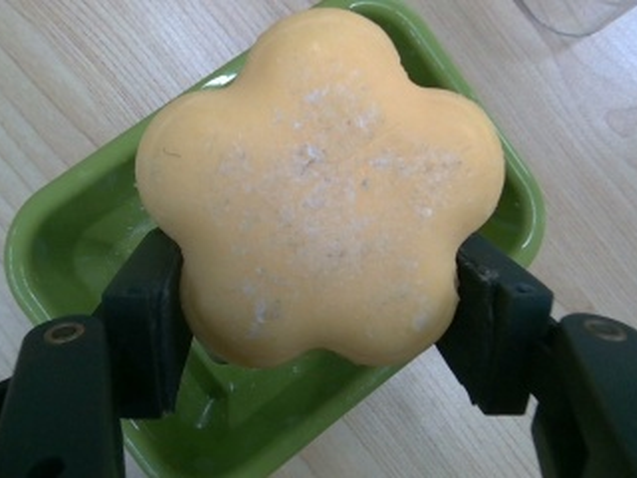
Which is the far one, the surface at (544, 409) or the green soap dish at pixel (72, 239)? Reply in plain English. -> Measured from the camera, the farther of the surface at (544, 409) and the green soap dish at pixel (72, 239) is the green soap dish at pixel (72, 239).
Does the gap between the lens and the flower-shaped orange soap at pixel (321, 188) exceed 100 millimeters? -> Nope
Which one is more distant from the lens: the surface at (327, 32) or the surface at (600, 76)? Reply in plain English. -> Of the pair the surface at (327, 32) and the surface at (600, 76), the one farther out is the surface at (600, 76).
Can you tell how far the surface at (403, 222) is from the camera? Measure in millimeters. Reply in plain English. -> In camera coordinates, the surface at (403, 222) has a depth of 72 millimeters.
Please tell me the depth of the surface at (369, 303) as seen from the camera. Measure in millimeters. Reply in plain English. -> Measured from the camera, the surface at (369, 303) is 72 millimeters away.
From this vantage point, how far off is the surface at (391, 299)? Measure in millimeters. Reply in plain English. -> The surface at (391, 299) sits 73 millimeters from the camera.
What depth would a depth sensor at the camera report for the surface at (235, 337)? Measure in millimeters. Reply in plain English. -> From where the picture was taken, the surface at (235, 337) is about 73 millimeters away.
